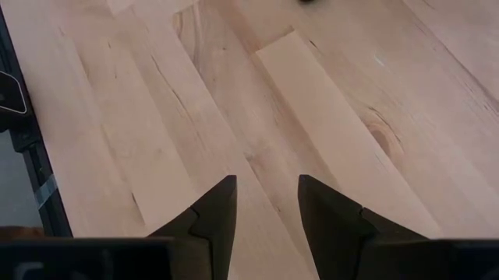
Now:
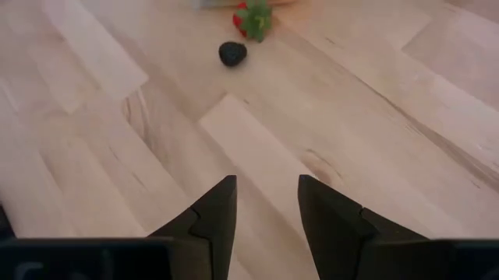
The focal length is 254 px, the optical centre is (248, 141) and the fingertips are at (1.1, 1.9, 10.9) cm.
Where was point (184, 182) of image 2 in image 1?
[228, 111]
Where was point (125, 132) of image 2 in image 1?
[173, 48]
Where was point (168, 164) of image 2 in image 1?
[214, 88]
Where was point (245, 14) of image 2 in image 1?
out of view
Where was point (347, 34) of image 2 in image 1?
out of view
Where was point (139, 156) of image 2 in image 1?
[185, 75]
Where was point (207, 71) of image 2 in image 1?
[277, 4]
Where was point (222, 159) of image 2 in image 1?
[275, 97]
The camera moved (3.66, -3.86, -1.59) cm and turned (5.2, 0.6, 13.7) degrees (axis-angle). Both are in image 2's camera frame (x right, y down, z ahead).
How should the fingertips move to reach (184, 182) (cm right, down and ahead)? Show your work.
Same point in image 1: (228, 111)
Lens distortion: small
Without the rotation = (228, 111) rotated by (-5.2, -0.6, -13.7) degrees = (222, 140)
Shift in y = 140 - 182 = -42 px
Pixels from centre = 140 - 141 = -1 px
Depth = (focal length * move down - pixels from centre * move ahead) / shift = (254 * (-3.86) - (-1) * (-1.59)) / (-42) = (-980.44 - 1.59) / (-42) = -982.03 / (-42) = 23.4 cm
Right of the camera = (x - centre x) * depth / focal length = (184 - 248) * 23.4 / 254 = -5.9 cm
Down from the camera = (y - centre y) * depth / focal length = (182 - 141) * 23.4 / 254 = 3.8 cm
Offset = (right, down, depth) - fingertips = (-5.9, 3.8, 23.4) - (1.1, 1.9, 10.9) = (-7.0, 1.9, 12.5) cm
Would closing now pinch that exact spot? no
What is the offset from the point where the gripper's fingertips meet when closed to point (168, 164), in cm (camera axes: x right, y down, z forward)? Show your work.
Same point in image 1: (214, 88)
Lens distortion: small
Without the rotation = (214, 88) rotated by (-5.2, -0.6, -13.7) degrees = (203, 121)
Shift in y = 121 - 164 = -43 px
Pixels from centre = 121 - 141 = -20 px
Depth = (focal length * move down - pixels from centre * move ahead) / shift = (254 * (-3.86) - (-20) * (-1.59)) / (-43) = (-980.44 - 31.8) / (-43) = -1012.24 / (-43) = 23.5 cm
Right of the camera = (x - centre x) * depth / focal length = (168 - 248) * 23.5 / 254 = -7.4 cm
Down from the camera = (y - centre y) * depth / focal length = (164 - 141) * 23.5 / 254 = 2.1 cm
Offset = (right, down, depth) - fingertips = (-7.4, 2.1, 23.5) - (1.1, 1.9, 10.9) = (-8.5, 0.2, 12.6) cm
Would closing now pinch that exact spot? no
